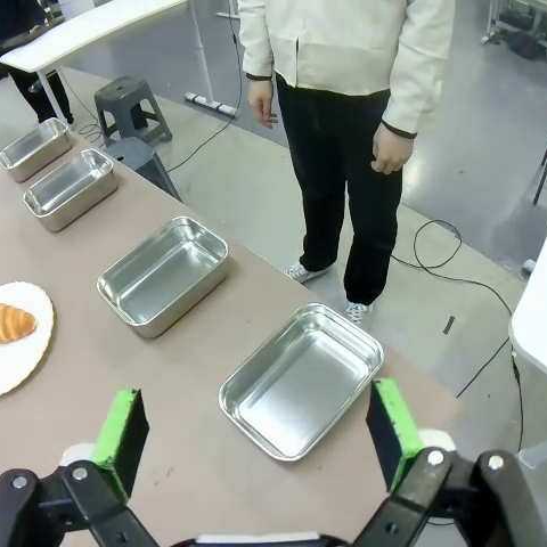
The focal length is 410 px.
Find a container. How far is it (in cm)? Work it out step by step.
Pixel: (294, 388)
Edge pixels: (247, 435), (356, 327)
Apparent span = √((356 − 247)² + (435 − 327)²) = 153 px
Physical span ≈ 18.8 cm
Distance from the camera = focal length × physical span / apparent span = 410 × 18.8 / 153 = 50.4 cm
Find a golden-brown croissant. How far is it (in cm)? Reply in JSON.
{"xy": [2, 324], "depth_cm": 60.7}
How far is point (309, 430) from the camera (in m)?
0.48
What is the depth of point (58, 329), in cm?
62.0
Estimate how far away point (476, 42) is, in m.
2.91
